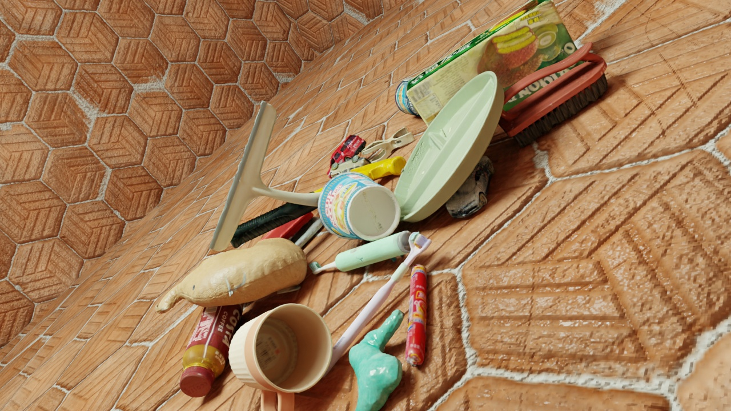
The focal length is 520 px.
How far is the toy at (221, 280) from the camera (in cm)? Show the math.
Opposite edges: (155, 307), (307, 263)
True size across the view: about 22.9 cm
Size in pixels = sqrt((307 - 155)^2 + (307 - 263)^2) = 158 px
Depth = focal length * true size / size in pixels = 520 * 22.9 / 158 = 75.4 cm
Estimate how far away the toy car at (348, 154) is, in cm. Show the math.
Opposite edges: (328, 177), (368, 161)
True size across the view: about 8.5 cm
Size in pixels = sqrt((368 - 328)^2 + (177 - 161)^2) = 43 px
Depth = focal length * true size / size in pixels = 520 * 8.5 / 43 = 102.8 cm
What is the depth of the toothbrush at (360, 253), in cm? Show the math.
Opposite edges: (312, 273), (409, 240)
True size across the view: about 13.3 cm
Size in pixels = sqrt((409 - 312)^2 + (273 - 240)^2) = 102 px
Depth = focal length * true size / size in pixels = 520 * 13.3 / 102 = 67.8 cm
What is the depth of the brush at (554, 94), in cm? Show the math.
Opposite edges: (501, 127), (604, 60)
True size across the view: about 15.6 cm
Size in pixels = sqrt((604 - 501)^2 + (127 - 60)^2) = 123 px
Depth = focal length * true size / size in pixels = 520 * 15.6 / 123 = 66.0 cm
